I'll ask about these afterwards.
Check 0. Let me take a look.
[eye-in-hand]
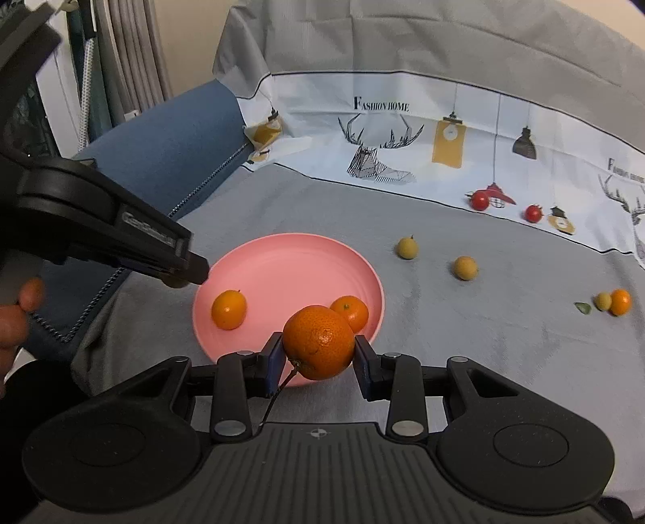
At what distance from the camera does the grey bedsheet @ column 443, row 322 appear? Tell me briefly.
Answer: About 30.5 cm.
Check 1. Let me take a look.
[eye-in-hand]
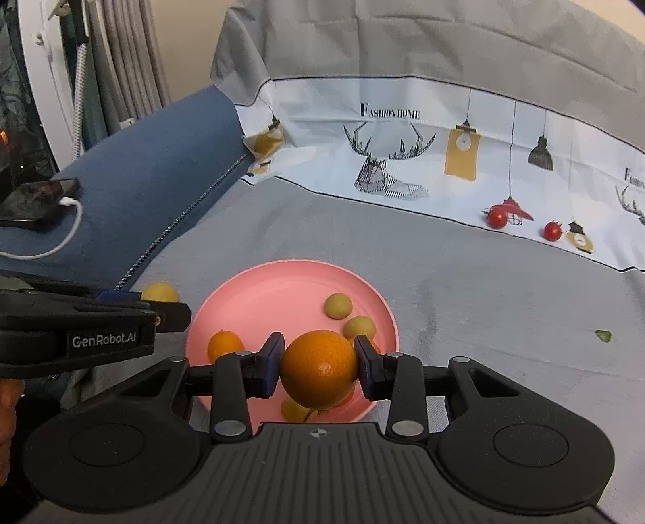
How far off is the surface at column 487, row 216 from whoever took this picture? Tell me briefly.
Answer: About 40.2 cm.
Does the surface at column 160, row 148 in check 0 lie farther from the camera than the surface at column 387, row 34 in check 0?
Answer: no
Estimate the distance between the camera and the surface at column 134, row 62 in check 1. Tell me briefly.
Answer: 63.0 cm from the camera.
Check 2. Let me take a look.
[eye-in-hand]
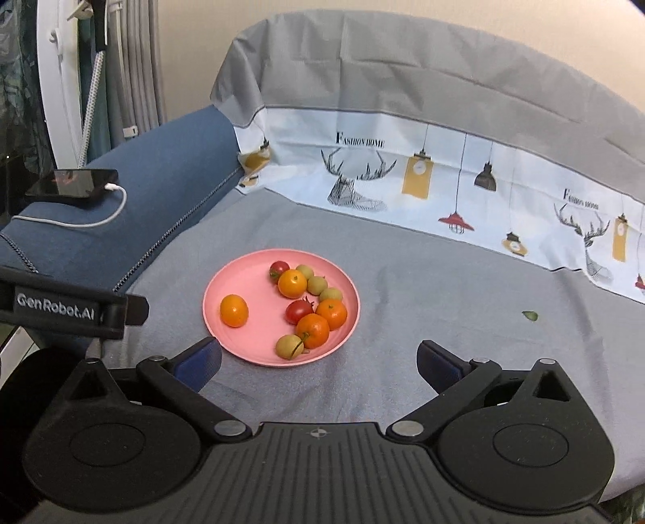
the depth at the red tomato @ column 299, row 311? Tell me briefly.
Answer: 36.1 cm from the camera.
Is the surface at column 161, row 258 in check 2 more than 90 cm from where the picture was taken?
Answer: no
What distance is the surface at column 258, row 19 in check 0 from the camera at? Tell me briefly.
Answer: Approximately 48.6 cm.
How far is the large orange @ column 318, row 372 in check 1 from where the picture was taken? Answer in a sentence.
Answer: It's about 11.2 cm away.
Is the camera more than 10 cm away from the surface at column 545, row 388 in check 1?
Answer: yes
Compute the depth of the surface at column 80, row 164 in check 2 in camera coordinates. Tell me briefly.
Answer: Around 59.3 cm.
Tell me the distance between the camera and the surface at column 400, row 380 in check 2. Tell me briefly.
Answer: Around 32.1 cm.
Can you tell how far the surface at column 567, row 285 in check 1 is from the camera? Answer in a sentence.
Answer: That's 31.3 cm.
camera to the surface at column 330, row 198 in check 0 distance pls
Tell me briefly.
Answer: Looks like 47.6 cm.
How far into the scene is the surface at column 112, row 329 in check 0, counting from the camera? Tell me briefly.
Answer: Around 27.9 cm.
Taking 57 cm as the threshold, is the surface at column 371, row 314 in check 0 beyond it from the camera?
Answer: no
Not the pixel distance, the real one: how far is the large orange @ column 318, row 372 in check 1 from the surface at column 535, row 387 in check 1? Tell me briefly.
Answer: About 25.9 cm, straight-line.
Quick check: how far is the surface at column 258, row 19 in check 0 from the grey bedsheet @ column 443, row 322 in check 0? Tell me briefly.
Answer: Estimated: 69.3 cm.
